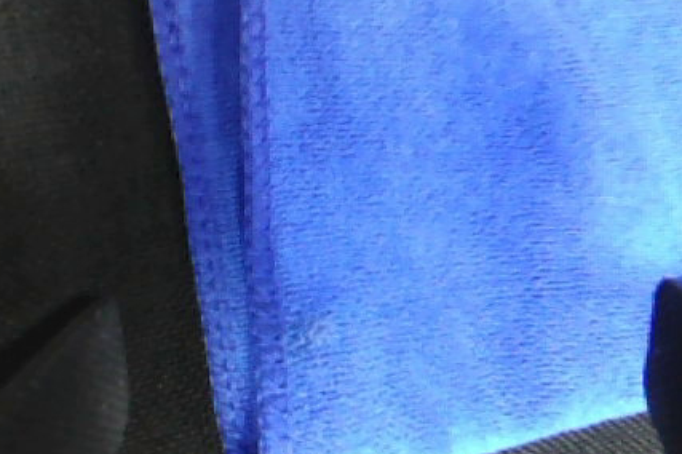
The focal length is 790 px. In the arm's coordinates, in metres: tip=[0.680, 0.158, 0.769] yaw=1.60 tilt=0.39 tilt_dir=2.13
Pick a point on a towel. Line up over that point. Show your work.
Towel: pixel (516, 55)
Going straight down, the gripper lands at: (330, 284)
Offset right in the picture ≈ 0.040 m
Offset up in the picture ≈ 0.042 m
Picture right, in the arm's axes = (cos(yaw), sin(yaw)) = (cos(1.60), sin(1.60)) = (-0.029, 1.000)
Picture up, in the arm's axes = (-sin(yaw), cos(yaw)) = (-1.000, -0.029)
Move = offset right * picture right + offset up * picture up = 0.040 * (-0.029, 1.000) + 0.042 * (-1.000, -0.029) = (-0.043, 0.039) m
Goal = tip + move = (0.680, 0.158) + (-0.043, 0.039) = (0.637, 0.197) m
Length of the move = sqrt((-0.043)^2 + 0.039^2) = 0.058 m
Lined up before the move (within 0.02 m)? 0.058 >= 0.02, so no
